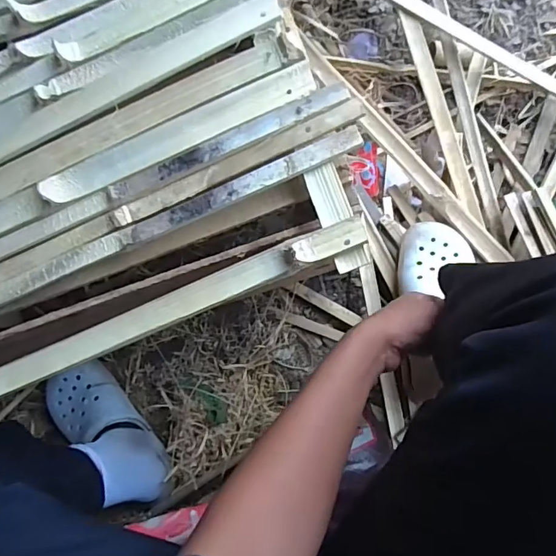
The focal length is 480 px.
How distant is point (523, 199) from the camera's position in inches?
27.71

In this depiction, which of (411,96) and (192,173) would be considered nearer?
(192,173)

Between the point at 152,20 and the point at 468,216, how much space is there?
517 millimetres

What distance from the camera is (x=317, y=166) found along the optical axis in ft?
1.394

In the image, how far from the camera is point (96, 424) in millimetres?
733

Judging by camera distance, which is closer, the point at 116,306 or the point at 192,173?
the point at 192,173

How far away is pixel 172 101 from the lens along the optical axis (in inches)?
17.81

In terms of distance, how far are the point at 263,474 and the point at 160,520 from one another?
8.85 inches

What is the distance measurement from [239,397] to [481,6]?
77.5 centimetres

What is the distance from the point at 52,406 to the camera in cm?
76.2

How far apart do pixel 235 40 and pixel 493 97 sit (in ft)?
1.788

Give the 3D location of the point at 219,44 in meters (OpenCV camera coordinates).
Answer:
(-0.054, -0.219, 0.447)

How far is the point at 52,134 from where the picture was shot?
1.519 ft

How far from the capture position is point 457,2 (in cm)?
81.4

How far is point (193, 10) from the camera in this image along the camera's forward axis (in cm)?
45.5

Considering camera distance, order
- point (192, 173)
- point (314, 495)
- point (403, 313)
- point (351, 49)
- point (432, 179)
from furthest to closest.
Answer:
point (351, 49), point (432, 179), point (403, 313), point (192, 173), point (314, 495)

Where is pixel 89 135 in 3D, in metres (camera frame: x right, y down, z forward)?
(-0.177, -0.135, 0.454)

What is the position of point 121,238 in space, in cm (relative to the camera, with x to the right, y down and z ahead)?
(-14.1, -3.6, 43.5)

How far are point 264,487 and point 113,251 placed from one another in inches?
9.54

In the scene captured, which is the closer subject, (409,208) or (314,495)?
(314,495)

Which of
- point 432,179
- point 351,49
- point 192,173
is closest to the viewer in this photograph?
point 192,173

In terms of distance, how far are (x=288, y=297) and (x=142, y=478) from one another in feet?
1.149

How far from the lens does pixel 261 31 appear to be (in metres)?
0.442
